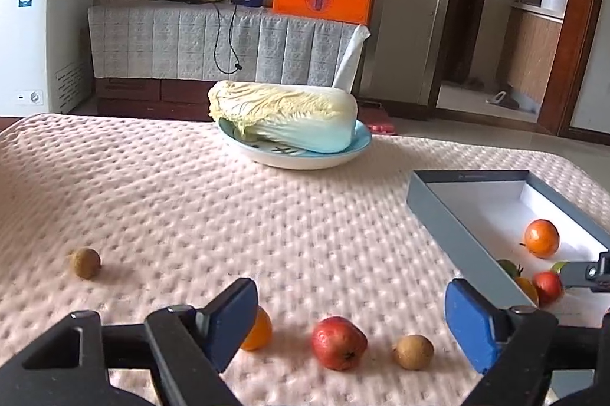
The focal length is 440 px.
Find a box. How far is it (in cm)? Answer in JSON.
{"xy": [436, 215], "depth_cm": 43.1}
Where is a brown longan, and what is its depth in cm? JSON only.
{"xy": [413, 352], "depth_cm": 27.5}
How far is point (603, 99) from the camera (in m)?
2.623
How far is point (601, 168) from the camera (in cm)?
234.6
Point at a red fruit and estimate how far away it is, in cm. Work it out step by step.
Pixel: (339, 343)
Endpoints: (312, 332), (363, 356)
Size in the image = √((363 − 312)² + (356 − 332)²) = 56 px
True size ≈ 3.6 cm
Depth = focal length × true size / size in the image = 440 × 3.6 / 56 = 28.3 cm
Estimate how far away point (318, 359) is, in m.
0.267
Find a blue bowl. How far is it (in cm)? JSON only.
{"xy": [304, 159], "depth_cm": 50.5}
